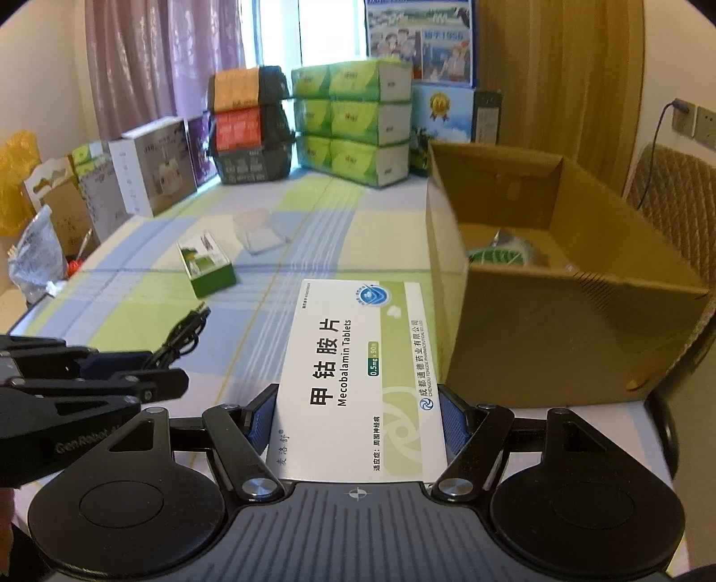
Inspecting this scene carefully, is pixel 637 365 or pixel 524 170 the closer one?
pixel 637 365

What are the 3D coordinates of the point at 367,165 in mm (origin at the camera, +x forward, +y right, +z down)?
(582, 20, -266)

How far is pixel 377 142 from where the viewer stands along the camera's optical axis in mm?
541

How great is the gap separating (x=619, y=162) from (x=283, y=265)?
36.21 inches

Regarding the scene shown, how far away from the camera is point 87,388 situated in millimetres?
107

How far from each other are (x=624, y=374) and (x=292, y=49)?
1834 millimetres

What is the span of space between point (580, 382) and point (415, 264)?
0.248m

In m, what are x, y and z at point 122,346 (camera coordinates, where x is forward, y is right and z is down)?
(0.312, -0.264, 0.042)

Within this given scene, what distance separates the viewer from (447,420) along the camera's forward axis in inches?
4.53

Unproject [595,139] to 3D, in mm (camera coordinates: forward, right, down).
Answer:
(626, 623, -442)

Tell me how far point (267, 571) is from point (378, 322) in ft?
0.413

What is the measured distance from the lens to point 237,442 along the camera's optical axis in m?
0.073

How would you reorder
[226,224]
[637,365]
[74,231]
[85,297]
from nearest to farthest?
[637,365], [85,297], [226,224], [74,231]

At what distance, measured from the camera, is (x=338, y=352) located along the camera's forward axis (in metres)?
0.143

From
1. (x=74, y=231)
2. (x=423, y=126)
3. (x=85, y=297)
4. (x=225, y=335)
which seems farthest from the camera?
(x=74, y=231)

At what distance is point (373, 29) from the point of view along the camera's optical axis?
0.499 m

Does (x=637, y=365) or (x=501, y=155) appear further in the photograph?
(x=501, y=155)

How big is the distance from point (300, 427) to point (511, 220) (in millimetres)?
472

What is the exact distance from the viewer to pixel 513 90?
1.920 ft

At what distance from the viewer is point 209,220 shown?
545mm

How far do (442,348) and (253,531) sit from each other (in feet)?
0.752

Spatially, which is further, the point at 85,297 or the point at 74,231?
the point at 74,231

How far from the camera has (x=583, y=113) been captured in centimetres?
58.7
